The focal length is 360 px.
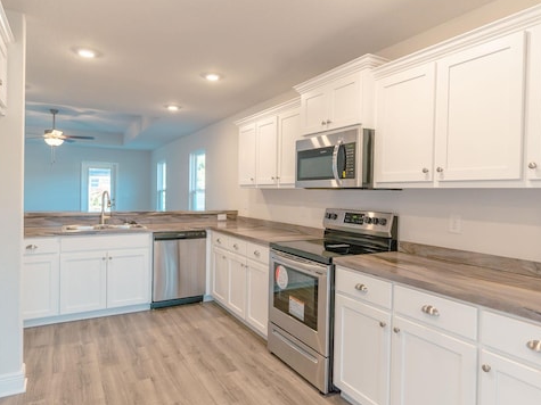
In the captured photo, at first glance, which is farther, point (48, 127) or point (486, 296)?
point (48, 127)

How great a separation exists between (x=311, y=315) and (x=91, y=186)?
25.2ft

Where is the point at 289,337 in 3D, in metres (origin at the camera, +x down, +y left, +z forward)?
(0.99, -0.14, 2.66)

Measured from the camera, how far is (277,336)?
2.81 meters

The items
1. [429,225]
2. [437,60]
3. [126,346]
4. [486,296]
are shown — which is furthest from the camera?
[126,346]

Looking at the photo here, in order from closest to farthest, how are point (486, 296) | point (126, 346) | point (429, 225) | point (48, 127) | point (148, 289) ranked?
point (486, 296)
point (429, 225)
point (126, 346)
point (148, 289)
point (48, 127)

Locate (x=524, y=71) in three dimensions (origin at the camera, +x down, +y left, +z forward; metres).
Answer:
(-0.60, -1.15, 1.65)

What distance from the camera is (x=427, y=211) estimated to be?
2401 millimetres

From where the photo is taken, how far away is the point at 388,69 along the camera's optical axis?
231 centimetres

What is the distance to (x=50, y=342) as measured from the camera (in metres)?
3.02

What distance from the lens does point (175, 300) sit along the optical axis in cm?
400

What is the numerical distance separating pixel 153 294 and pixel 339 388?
2.33 m

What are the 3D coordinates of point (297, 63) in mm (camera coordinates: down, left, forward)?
(-1198, -232, 3081)

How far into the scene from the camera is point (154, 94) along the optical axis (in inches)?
164

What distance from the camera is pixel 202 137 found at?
6160 millimetres

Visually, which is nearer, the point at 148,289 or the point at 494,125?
the point at 494,125

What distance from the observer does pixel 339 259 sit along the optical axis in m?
2.23

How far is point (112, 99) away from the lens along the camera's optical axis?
4.42m

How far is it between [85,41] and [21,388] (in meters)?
2.44

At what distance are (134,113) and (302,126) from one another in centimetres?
323

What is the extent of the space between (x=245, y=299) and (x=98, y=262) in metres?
1.52

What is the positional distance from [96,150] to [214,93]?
18.6 feet

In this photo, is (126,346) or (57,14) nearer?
(57,14)
